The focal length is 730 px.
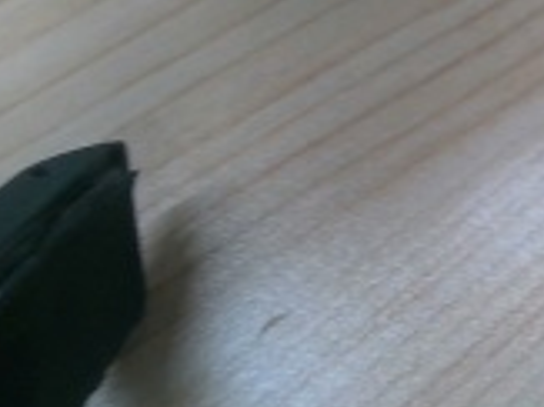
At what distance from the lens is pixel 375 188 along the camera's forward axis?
104mm

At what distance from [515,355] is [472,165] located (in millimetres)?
27

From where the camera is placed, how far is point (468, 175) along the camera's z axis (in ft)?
0.335

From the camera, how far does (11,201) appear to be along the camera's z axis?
0.076 metres

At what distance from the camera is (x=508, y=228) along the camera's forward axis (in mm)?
98

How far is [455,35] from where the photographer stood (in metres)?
0.111

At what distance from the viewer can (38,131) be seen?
117mm

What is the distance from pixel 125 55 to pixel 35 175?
43mm

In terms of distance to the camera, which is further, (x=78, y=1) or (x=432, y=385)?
(x=78, y=1)

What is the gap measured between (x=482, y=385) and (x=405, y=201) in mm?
27

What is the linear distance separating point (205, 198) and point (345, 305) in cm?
2.6

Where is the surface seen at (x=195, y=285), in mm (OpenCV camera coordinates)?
(-10, 11, 104)

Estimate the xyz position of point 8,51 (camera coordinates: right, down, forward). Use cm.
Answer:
(-4.2, -2.5, 12.4)

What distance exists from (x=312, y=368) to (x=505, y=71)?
0.052 meters

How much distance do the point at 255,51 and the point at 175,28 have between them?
1.4cm

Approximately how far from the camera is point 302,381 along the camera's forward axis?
0.097m

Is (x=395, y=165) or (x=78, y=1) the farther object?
(x=78, y=1)

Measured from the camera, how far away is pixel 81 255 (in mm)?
78

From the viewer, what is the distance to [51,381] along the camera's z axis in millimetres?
75

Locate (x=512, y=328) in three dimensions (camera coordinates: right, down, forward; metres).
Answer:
(0.032, 0.017, 0.094)
